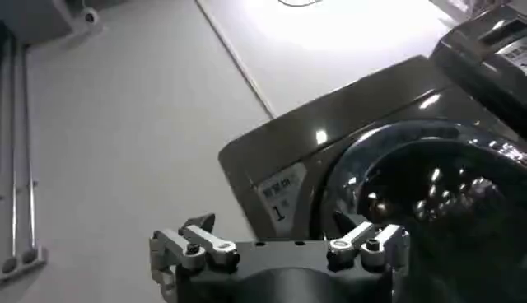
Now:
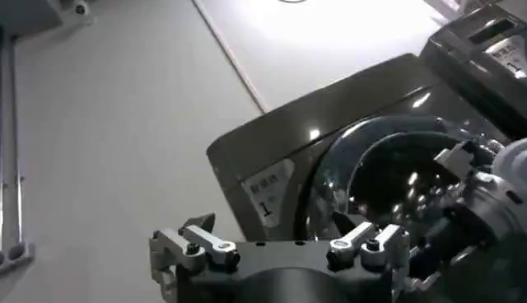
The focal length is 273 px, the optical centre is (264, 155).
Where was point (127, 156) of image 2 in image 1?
[136, 160]
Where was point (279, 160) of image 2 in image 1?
[291, 164]
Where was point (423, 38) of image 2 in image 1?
[433, 40]
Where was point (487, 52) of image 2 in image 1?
[499, 53]
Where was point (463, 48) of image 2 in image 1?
[474, 50]
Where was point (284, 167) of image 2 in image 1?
[296, 171]
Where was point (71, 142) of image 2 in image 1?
[81, 147]
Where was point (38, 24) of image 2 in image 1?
[49, 32]
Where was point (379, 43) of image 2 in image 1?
[386, 45]
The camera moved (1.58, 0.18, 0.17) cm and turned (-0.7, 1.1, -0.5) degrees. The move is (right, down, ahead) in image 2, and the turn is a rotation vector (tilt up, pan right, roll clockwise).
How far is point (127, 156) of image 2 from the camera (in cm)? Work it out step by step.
Same point in image 1: (136, 160)
Lens distortion: small
Without the rotation = (136, 160) rotated by (0.7, -1.1, 0.5) degrees = (130, 156)
Shift in x = 130 - 127 = 3 px, too small to triangulate
Estimated depth ≈ 147.2 cm
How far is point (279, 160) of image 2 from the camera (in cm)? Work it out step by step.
Same point in image 1: (291, 164)
Lens distortion: small
Without the rotation = (291, 164) rotated by (0.7, -1.1, 0.5) degrees = (286, 161)
Shift in x = 286 - 279 = 7 px, too small to triangulate
Estimated depth ≈ 62.4 cm
